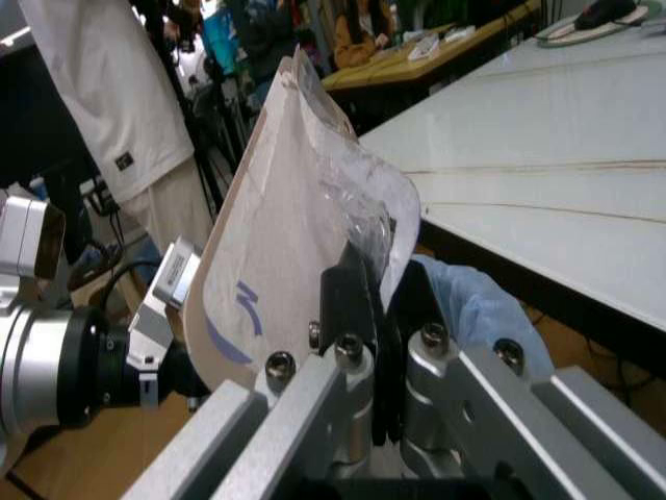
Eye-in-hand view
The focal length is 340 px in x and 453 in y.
The distance between the lens and the table @ [541, 166] is 39.1cm.
Of point [438, 341] and point [103, 79], the one nearer the lens is point [438, 341].
In this photo, of point [364, 29] and point [497, 120], the more distant one is point [364, 29].
In the real scene, point [588, 29] and point [593, 120] are separated by 45.0cm, point to point.
The real-world distance between the table @ [541, 166] and point [438, 341] is approximately 38.2cm.
Point [588, 29] has a depth from the camera of 73.2cm.
